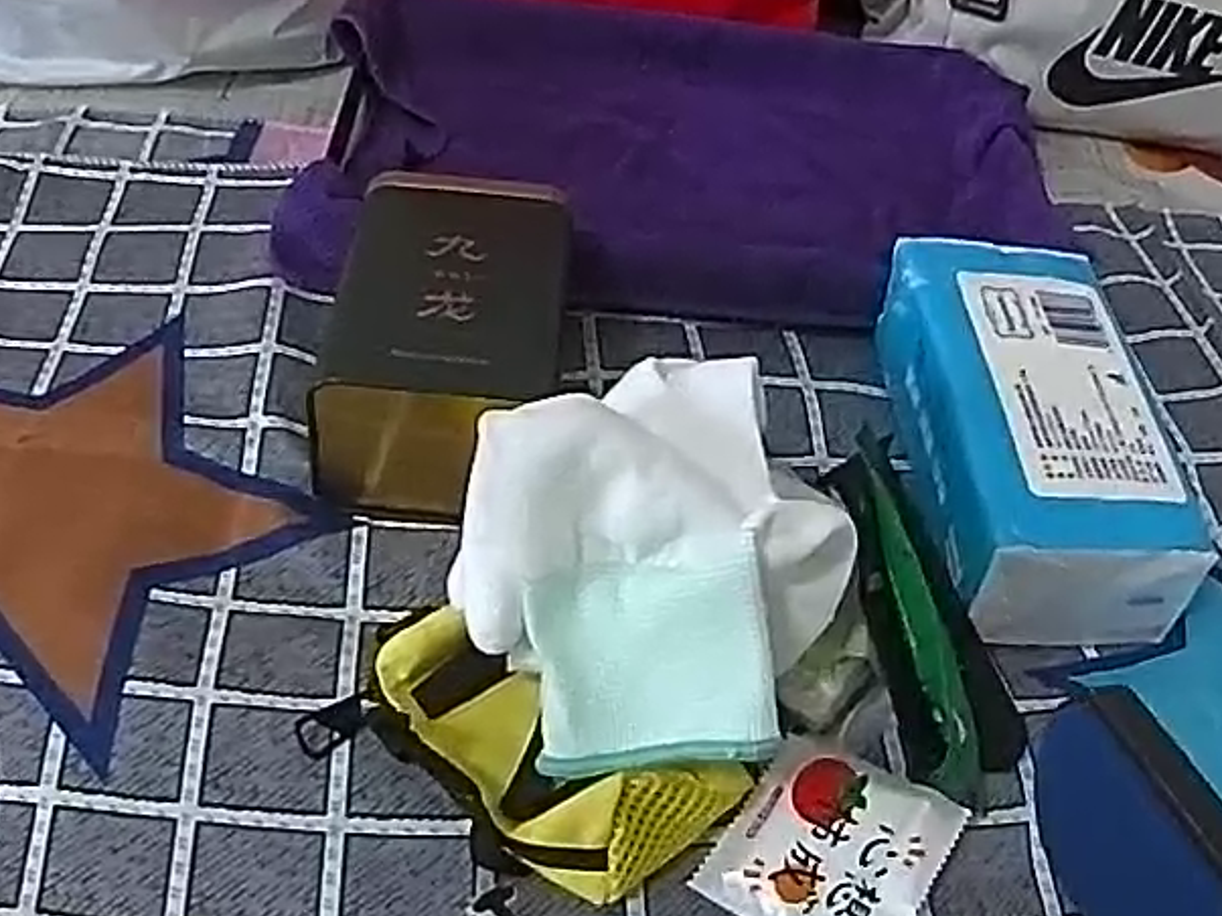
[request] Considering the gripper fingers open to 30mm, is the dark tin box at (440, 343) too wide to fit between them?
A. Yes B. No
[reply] A
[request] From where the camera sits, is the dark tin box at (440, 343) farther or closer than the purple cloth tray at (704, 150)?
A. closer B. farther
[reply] A
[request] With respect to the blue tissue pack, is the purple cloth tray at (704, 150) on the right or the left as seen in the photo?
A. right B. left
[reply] B
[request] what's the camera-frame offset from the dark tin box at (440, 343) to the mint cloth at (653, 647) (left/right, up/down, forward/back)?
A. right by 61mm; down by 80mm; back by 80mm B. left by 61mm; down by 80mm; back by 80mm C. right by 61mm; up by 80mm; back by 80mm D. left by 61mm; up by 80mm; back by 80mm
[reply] A
